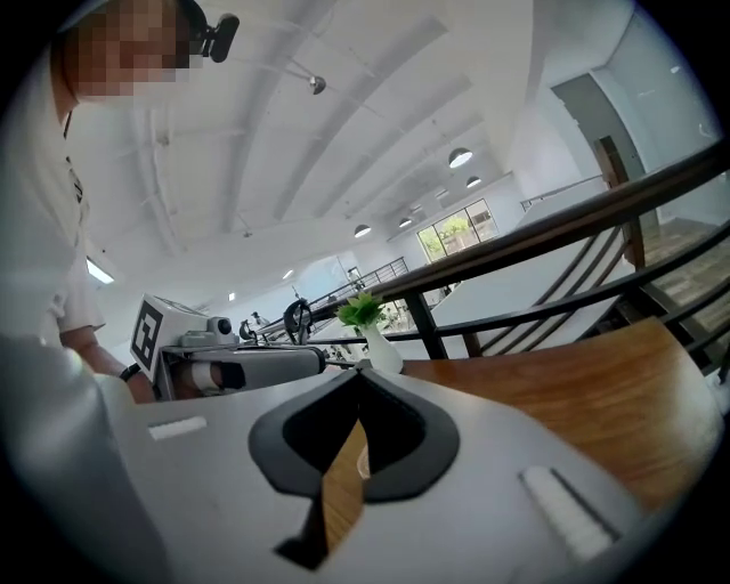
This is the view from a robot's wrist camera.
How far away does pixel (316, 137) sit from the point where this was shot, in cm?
The depth is 276.4 centimetres.

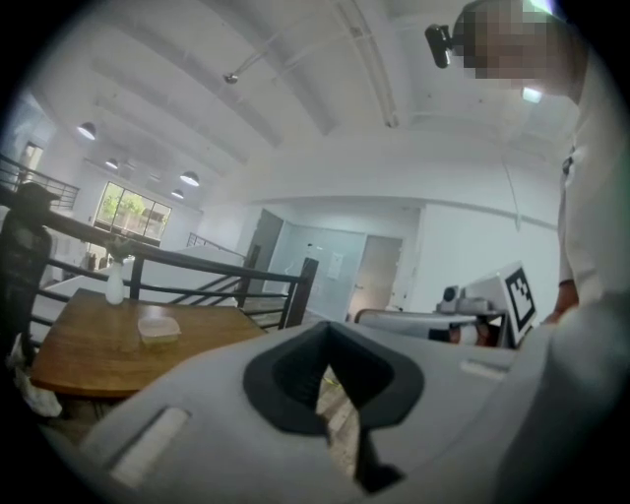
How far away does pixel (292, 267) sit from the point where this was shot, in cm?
The depth is 485.3 centimetres.

